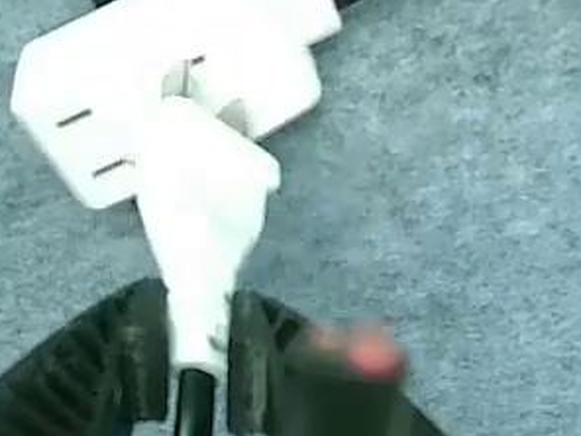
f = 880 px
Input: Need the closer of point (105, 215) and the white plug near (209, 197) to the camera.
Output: white plug near (209, 197)
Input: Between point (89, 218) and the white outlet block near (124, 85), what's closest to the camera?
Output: white outlet block near (124, 85)
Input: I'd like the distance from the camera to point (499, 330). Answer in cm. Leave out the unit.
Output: 20.2
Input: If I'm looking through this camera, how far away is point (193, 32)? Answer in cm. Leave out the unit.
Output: 14.7
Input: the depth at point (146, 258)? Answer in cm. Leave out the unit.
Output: 18.8
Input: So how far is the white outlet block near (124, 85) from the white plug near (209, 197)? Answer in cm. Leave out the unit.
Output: 2.9
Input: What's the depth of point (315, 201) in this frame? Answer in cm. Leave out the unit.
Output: 18.3
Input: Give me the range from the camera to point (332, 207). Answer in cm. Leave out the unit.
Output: 18.4
